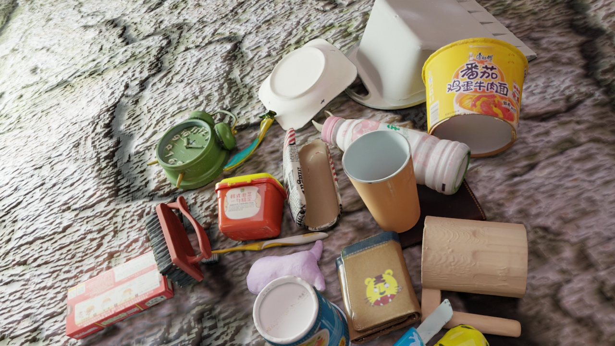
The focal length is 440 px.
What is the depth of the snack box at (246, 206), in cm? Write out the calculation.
Edges: (216, 195), (286, 195)
Physical span across the view ≈ 9.9 cm
Apparent span = 286 − 216 = 70 px
Distance = focal length × physical span / apparent span = 440 × 9.9 / 70 = 62.2 cm
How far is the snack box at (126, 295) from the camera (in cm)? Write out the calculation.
Edges: (65, 331), (171, 281)
Physical span across the view ≈ 16.7 cm
Apparent span = √((171 − 65)² + (331 − 281)²) = 117 px
Distance = focal length × physical span / apparent span = 440 × 16.7 / 117 = 62.8 cm
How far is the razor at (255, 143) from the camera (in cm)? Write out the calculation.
Edges: (272, 111), (230, 170)
Physical span across the view ≈ 12.1 cm
Apparent span = √((272 − 230)² + (170 − 111)²) = 72 px
Distance = focal length × physical span / apparent span = 440 × 12.1 / 72 = 73.9 cm
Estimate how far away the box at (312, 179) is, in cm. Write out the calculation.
Edges: (292, 128), (313, 231)
Physical span across the view ≈ 14.9 cm
Apparent span = √((313 − 292)² + (231 − 128)²) = 105 px
Distance = focal length × physical span / apparent span = 440 × 14.9 / 105 = 62.4 cm
